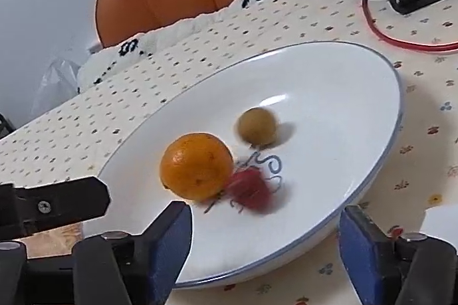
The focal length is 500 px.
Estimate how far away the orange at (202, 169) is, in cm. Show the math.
Real size: about 4.1 cm
Endpoints: (165, 150), (226, 181)
Size in pixels = sqrt((226 - 165)^2 + (181 - 150)^2) = 68 px
Depth = focal length * real size / size in pixels = 500 * 4.1 / 68 = 30.1 cm
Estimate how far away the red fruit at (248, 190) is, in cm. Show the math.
Real size: about 2.6 cm
Endpoints: (238, 171), (259, 211)
Size in pixels = sqrt((259 - 238)^2 + (211 - 171)^2) = 45 px
Depth = focal length * real size / size in pixels = 500 * 2.6 / 45 = 28.9 cm
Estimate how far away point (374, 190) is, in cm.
25.6
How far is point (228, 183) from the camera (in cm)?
29.0
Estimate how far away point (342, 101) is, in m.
0.310
